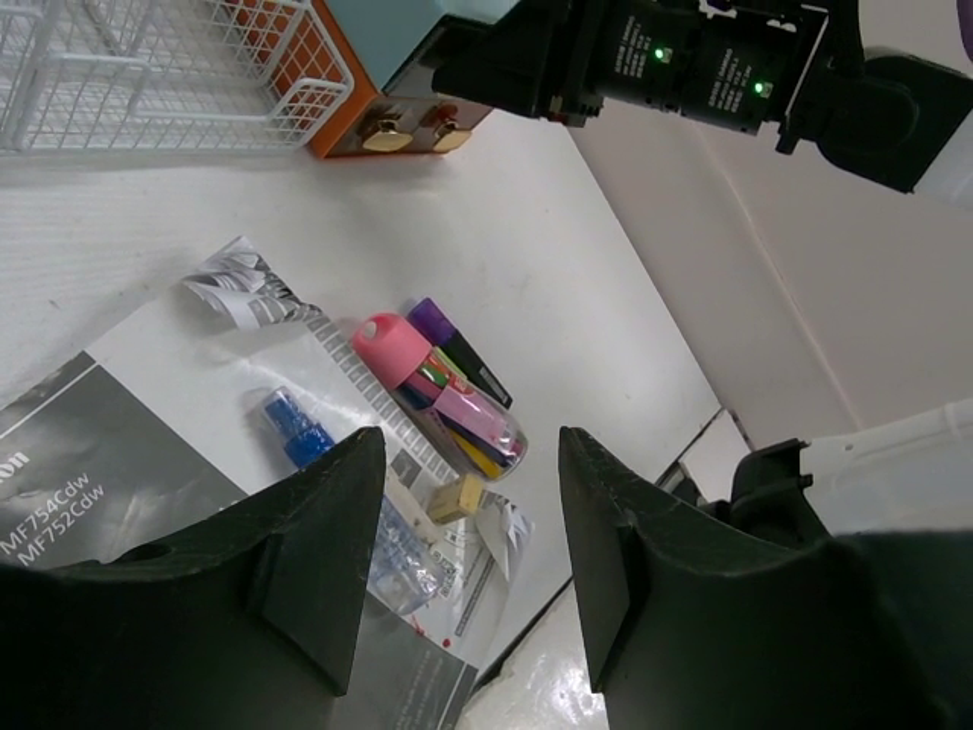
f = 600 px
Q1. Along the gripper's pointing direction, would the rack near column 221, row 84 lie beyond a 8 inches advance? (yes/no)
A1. yes

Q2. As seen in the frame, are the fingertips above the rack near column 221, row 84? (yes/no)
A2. no

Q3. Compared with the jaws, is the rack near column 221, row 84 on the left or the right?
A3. left

